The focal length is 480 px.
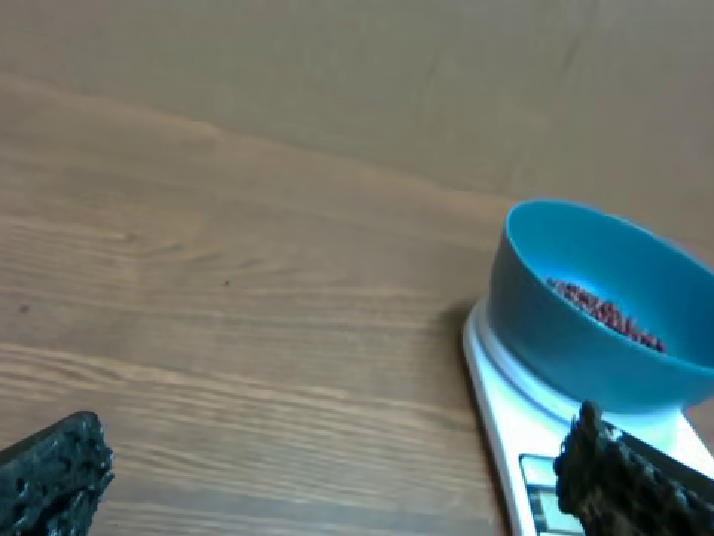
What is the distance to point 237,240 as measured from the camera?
1.291 ft

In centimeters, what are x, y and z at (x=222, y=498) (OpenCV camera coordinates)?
(-6.4, 10.9, 22.6)

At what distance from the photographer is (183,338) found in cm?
29.5

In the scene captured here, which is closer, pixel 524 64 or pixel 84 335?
pixel 84 335

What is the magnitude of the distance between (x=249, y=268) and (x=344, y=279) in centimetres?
7.7

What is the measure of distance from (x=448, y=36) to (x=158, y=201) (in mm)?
360

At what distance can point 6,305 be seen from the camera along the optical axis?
0.28 metres

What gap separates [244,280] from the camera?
35.6cm

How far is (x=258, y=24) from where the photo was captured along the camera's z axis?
517 mm

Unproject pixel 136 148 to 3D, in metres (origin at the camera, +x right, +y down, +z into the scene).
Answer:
(-0.217, -0.118, 0.469)

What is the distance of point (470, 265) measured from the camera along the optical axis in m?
0.47

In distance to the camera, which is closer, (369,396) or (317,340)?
(369,396)

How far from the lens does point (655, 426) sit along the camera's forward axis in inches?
11.81

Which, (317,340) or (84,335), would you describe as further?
(317,340)

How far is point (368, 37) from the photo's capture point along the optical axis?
53.2cm

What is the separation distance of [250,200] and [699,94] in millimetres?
556

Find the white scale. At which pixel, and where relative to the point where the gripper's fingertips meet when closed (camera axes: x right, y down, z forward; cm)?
(521, 432), offset (10.0, 6.3, 19.0)

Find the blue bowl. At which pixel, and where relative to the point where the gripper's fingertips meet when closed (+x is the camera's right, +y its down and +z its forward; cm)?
(626, 304), offset (21.3, -0.6, 28.4)

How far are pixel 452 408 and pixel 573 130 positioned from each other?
0.45 meters
